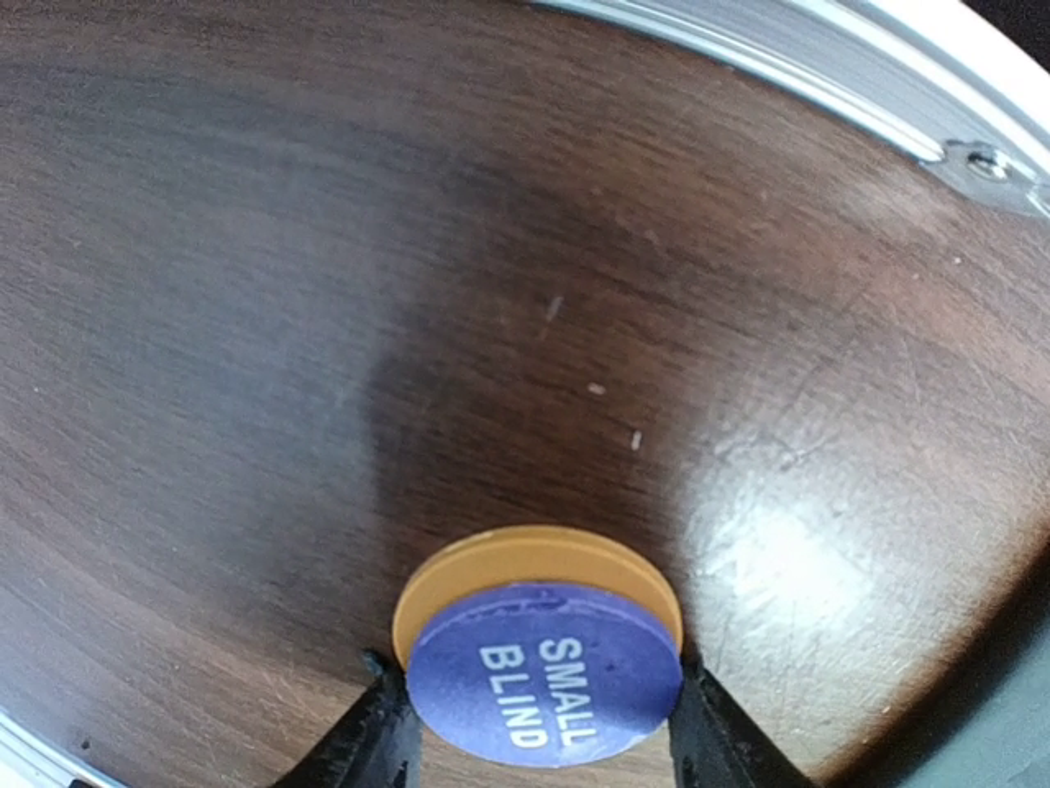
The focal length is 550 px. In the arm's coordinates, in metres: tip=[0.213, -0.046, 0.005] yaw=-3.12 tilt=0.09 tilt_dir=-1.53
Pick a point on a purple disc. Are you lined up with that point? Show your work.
Purple disc: pixel (530, 673)
Where the gripper would land: (545, 692)
Gap right in the picture ≈ -0.002 m
Gap up in the picture ≈ 0.016 m
Picture right, in the arm's axes = (cos(yaw), sin(yaw)) = (cos(-3.12), sin(-3.12)) = (-1.000, -0.022)
Picture up, in the arm's axes = (-sin(yaw), cos(yaw)) = (0.022, -1.000)
Move = gap right × picture right + gap up × picture up = -0.002 × (-1.000, -0.022) + 0.016 × (0.022, -1.000) = (0.002, -0.016) m
New position = tip + move = (0.213, -0.046) + (0.002, -0.016) = (0.215, -0.062) m
Length of the move = √(0.002² + (-0.016)²) = 0.016 m
Lined up (within 0.02 m)? 0.016 < 0.02, so yes
